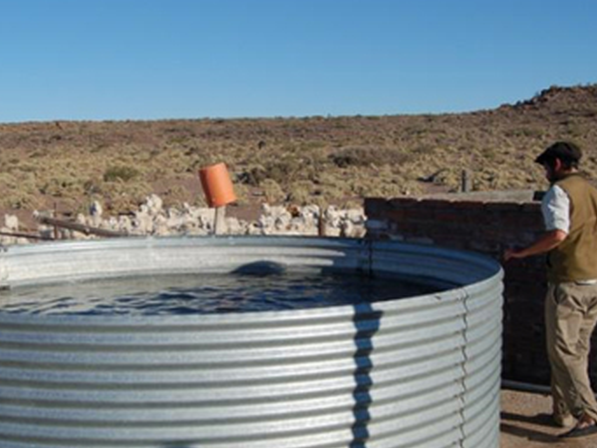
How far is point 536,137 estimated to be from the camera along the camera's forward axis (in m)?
49.7

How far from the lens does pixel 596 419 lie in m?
5.61

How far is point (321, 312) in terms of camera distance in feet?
13.1

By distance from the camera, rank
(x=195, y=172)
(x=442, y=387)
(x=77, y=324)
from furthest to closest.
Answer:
(x=195, y=172)
(x=442, y=387)
(x=77, y=324)

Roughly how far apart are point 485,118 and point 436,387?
2594 inches

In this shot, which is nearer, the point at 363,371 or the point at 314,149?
the point at 363,371

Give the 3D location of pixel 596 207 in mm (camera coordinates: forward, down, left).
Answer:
(5448, -97, -1749)

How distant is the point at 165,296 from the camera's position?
23.0 ft

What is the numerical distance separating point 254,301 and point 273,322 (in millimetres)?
2844

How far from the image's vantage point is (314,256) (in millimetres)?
7591

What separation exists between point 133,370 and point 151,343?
0.14 meters

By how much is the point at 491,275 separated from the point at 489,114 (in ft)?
224

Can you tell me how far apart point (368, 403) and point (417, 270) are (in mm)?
2794

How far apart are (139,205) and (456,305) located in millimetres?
24348

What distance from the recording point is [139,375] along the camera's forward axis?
3.80 m

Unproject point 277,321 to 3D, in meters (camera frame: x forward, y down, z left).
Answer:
(3.88, 0.41, 0.09)

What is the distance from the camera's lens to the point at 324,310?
13.0 ft

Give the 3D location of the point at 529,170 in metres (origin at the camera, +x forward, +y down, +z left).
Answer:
(35.11, -2.01, -8.75)

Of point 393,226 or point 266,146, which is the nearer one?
point 393,226

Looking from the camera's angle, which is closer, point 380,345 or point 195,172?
point 380,345

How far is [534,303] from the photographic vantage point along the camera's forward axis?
6.84 metres

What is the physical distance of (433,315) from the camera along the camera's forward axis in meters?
4.34

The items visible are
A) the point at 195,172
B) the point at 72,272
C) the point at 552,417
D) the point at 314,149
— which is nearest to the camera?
the point at 552,417
